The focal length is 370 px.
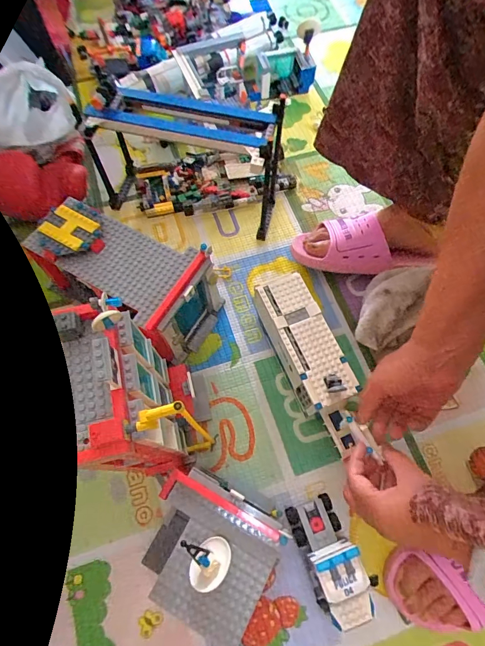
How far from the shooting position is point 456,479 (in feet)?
1.597

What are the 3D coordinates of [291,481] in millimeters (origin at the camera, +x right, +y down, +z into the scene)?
(64, 206, 481)

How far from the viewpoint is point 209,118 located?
515mm

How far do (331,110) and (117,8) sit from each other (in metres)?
0.706

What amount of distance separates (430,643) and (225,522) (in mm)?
274

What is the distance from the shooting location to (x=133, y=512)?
460 millimetres

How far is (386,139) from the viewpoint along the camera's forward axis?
466mm

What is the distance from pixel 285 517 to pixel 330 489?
7.0 centimetres

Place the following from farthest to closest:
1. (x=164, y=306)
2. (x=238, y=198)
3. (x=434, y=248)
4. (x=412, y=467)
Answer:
(x=238, y=198), (x=434, y=248), (x=164, y=306), (x=412, y=467)

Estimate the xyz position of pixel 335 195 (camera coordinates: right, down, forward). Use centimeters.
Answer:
(16.8, -22.9, 66.9)

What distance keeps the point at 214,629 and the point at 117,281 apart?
38.5cm

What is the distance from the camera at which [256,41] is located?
2.504 feet

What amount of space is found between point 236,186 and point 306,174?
137 millimetres

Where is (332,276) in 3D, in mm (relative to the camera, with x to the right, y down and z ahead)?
(144, -75, 596)

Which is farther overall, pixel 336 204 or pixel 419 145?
pixel 336 204

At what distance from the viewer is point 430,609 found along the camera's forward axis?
1.341 feet

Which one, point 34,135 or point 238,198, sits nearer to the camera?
point 34,135

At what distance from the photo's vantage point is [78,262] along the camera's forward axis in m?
0.470

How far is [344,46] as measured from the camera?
84.7cm

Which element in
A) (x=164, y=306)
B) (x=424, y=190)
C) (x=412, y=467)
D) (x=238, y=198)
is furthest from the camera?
(x=238, y=198)

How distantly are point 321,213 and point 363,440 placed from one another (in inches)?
15.90

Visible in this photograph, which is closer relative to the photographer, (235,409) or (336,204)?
(235,409)

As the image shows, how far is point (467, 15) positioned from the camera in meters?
0.321
